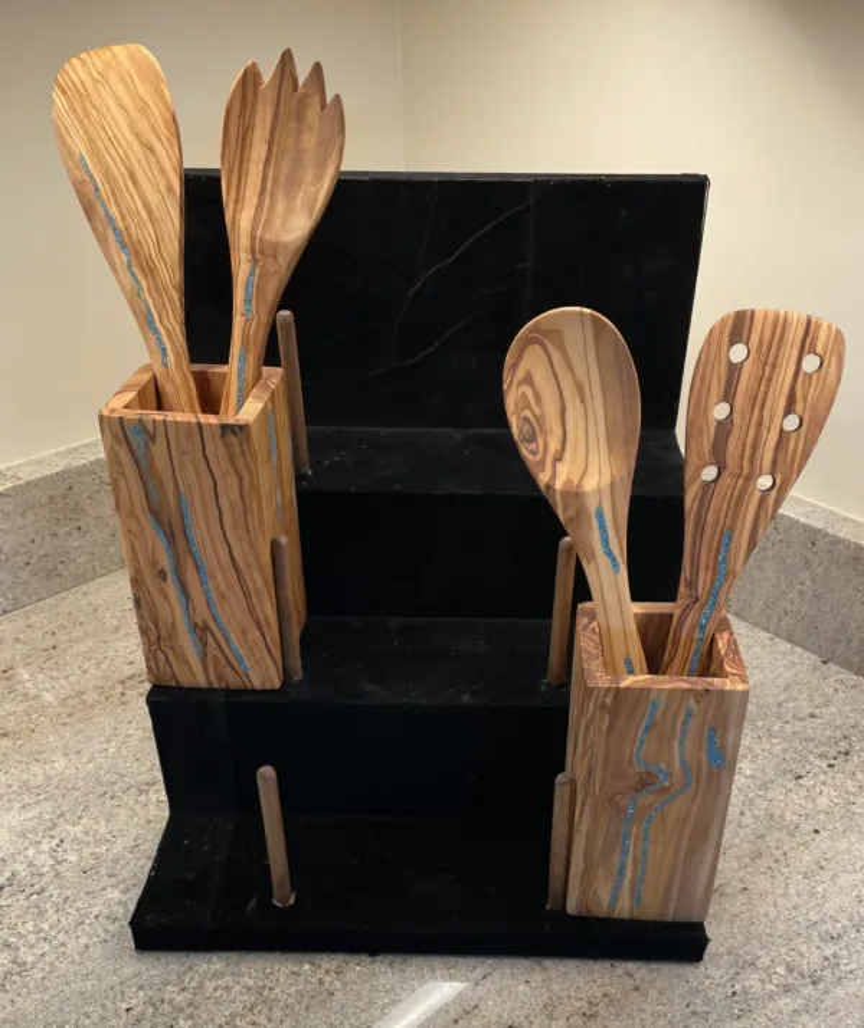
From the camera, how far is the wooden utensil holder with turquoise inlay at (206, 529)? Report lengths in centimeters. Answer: 76.8
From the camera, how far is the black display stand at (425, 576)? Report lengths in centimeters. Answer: 87.7
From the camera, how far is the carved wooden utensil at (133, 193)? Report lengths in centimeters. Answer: 74.7
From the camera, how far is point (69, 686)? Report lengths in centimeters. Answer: 107.2
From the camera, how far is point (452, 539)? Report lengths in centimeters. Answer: 85.9
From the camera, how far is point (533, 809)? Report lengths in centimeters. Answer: 88.2
